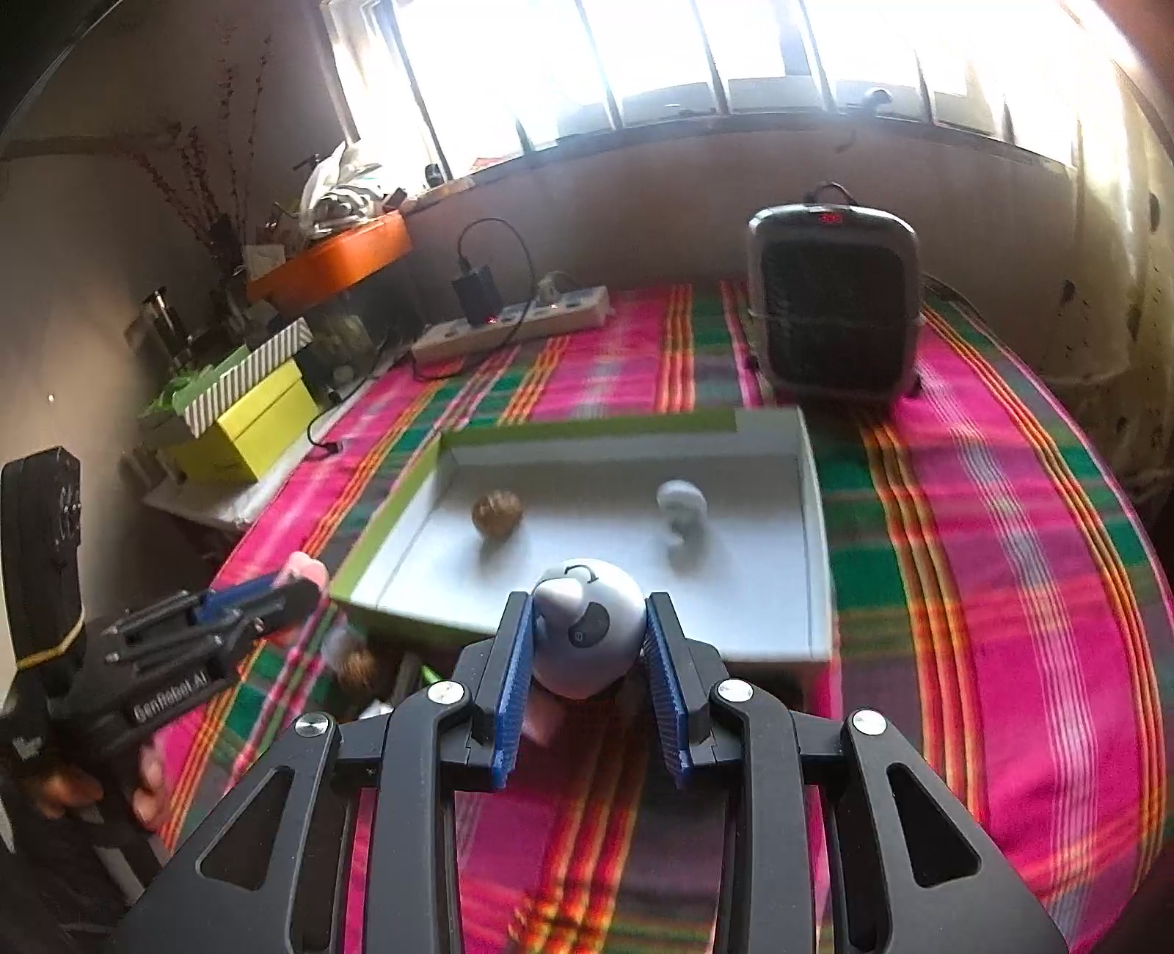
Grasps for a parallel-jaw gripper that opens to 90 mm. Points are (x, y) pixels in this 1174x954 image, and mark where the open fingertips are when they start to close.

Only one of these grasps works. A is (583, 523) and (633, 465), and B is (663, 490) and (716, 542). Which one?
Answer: B

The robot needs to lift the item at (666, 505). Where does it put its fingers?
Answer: [[658, 553], [703, 485]]

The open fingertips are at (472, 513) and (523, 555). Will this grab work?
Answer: Yes

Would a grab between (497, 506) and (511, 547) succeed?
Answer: Yes

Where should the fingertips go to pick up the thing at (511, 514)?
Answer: [[460, 545], [548, 506]]

